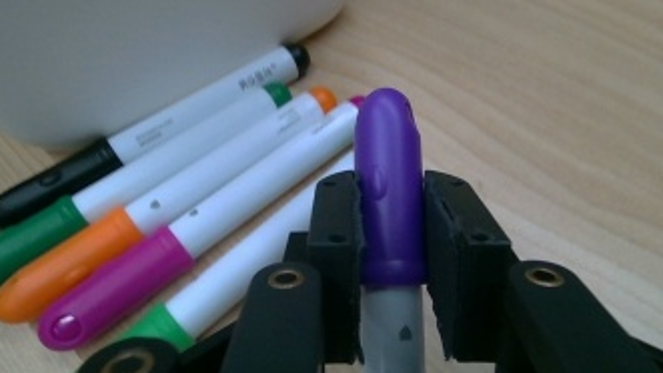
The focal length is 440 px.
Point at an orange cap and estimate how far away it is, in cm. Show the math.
Pixel: (61, 269)
Edge pixels: (50, 251), (75, 283)
Apparent size = √((75 − 50)² + (283 − 251)²) = 41 px
Real size ≈ 1.3 cm
Depth = focal length × real size / apparent size = 440 × 1.3 / 41 = 14.0 cm
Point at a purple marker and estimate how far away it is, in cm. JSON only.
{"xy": [387, 151], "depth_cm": 9.8}
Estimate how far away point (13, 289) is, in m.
0.132
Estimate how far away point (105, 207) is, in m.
0.150
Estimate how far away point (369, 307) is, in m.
0.086
